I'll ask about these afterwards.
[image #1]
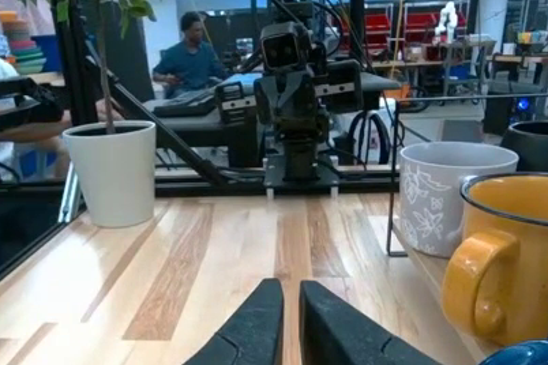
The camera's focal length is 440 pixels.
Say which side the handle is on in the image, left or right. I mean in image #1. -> right
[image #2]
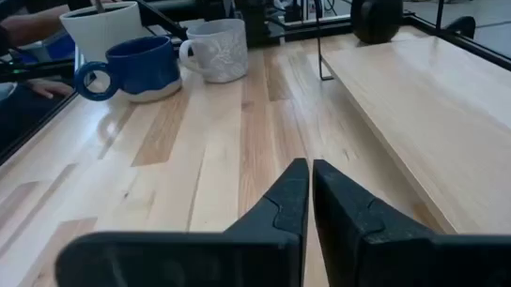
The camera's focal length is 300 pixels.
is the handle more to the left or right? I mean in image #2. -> left
